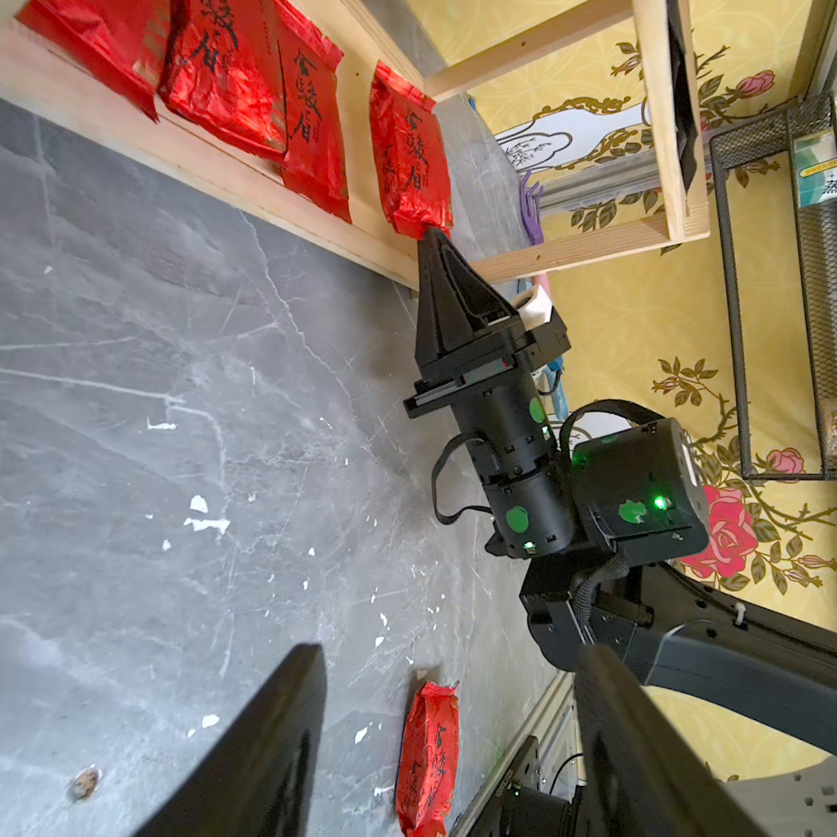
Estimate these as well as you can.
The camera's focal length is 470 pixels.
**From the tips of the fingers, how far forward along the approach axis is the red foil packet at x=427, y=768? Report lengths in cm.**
Still 13.0 cm.

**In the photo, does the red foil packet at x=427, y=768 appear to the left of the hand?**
Yes.

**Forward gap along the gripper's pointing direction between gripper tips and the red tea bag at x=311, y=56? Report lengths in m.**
0.255 m forward.

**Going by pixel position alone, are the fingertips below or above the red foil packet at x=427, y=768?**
The fingertips appear above the red foil packet at x=427, y=768 in the image.

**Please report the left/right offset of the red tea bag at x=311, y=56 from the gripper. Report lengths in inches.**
Close to 2.9 in to the left.

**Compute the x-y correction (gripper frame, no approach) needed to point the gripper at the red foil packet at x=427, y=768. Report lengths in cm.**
It's 1.1 cm to the left and 28.7 cm down in the gripper's frame.

